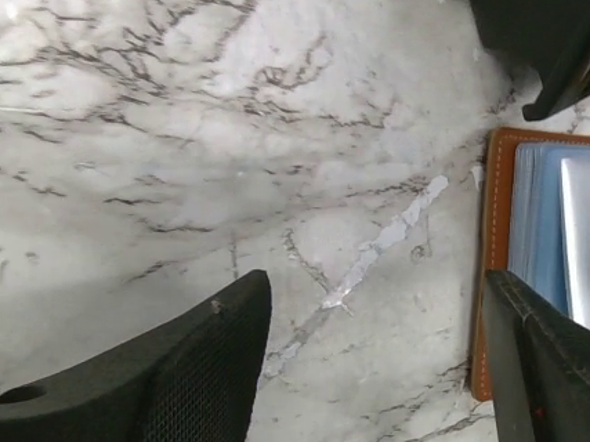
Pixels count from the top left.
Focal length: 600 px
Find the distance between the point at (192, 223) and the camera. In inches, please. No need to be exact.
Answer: 7 inches
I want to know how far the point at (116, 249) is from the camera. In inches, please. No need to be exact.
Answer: 7 inches
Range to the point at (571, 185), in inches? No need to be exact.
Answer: 8 inches
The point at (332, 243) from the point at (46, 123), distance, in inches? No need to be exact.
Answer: 3 inches
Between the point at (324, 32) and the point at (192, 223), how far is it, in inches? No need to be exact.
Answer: 3 inches
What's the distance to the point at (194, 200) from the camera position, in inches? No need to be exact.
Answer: 7 inches
